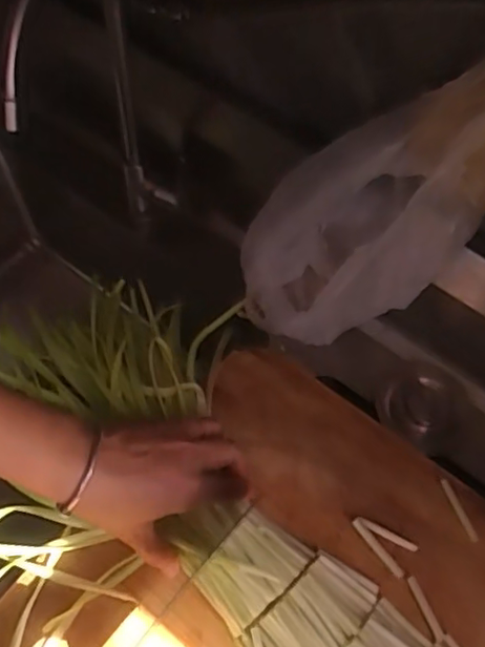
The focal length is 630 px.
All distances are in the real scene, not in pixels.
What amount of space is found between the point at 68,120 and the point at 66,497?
508mm

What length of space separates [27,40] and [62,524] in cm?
50.8

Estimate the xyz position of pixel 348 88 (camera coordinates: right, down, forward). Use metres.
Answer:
(0.083, -0.184, 0.500)

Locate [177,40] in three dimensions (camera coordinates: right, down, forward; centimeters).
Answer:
(-5.9, -25.9, 59.0)

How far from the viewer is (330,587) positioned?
17.27 inches

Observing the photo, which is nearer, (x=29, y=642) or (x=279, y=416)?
(x=29, y=642)

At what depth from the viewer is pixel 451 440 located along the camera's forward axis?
1.750 ft

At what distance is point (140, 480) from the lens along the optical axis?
402 mm

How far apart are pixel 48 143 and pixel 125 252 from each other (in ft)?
0.543

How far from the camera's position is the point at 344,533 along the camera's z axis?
0.472 meters

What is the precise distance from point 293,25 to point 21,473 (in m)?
0.386

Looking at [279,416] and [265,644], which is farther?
[279,416]

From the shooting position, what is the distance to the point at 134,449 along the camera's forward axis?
1.346 feet

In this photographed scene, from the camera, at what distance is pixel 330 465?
505 mm

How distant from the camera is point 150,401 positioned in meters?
0.495

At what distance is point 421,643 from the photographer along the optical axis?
43.1 centimetres

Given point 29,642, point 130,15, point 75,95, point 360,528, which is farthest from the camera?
point 75,95

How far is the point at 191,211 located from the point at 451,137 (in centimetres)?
31.8

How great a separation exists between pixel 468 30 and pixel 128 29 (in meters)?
0.333

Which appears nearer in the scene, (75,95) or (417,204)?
(417,204)

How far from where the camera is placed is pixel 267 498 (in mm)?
487

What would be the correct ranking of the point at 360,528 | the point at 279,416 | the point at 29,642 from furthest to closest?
1. the point at 279,416
2. the point at 360,528
3. the point at 29,642

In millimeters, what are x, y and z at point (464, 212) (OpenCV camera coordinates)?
(151, -75, 431)
